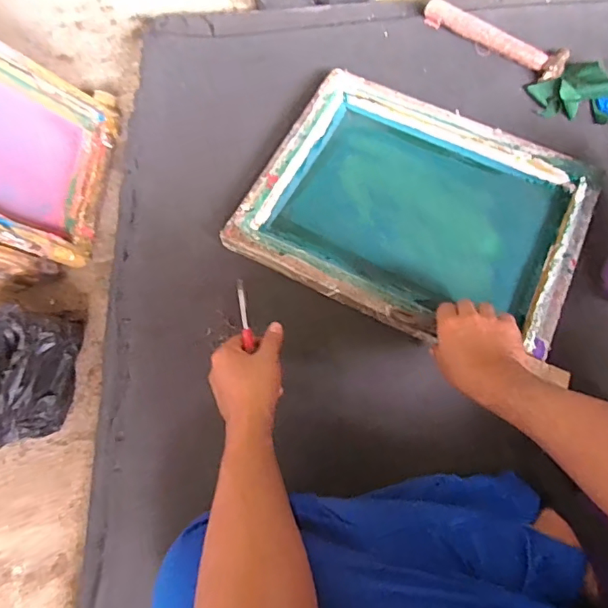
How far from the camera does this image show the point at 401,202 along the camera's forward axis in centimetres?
72.0

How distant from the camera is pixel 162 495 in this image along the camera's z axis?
619 mm

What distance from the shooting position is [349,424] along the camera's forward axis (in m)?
0.658

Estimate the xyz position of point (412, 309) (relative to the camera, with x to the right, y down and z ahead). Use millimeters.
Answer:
(145, 6, 652)

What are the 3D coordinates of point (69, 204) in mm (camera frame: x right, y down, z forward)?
(-371, -161, 808)

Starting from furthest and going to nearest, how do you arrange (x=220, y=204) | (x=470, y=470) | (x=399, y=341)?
(x=220, y=204), (x=399, y=341), (x=470, y=470)

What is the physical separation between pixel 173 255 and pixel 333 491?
0.380m

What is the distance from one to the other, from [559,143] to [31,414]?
0.879 metres

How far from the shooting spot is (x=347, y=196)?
72.9 centimetres

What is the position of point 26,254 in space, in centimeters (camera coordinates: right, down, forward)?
(-39.9, -7.4, 74.5)

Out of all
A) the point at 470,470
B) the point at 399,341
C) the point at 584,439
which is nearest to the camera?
the point at 584,439

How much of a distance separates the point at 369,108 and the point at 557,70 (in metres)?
0.325

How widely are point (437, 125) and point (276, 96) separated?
10.86 inches

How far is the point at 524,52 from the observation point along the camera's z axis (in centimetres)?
78.8

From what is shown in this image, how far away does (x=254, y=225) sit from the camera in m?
0.713

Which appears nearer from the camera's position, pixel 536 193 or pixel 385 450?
pixel 385 450

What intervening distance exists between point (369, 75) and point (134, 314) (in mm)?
549

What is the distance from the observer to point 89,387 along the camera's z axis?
742 millimetres

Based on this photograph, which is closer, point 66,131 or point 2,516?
point 2,516

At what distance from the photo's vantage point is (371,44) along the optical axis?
838 millimetres

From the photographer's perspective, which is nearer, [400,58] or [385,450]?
[385,450]

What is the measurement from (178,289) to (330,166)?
0.950 ft

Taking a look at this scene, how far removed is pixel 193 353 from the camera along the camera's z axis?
67.2 centimetres
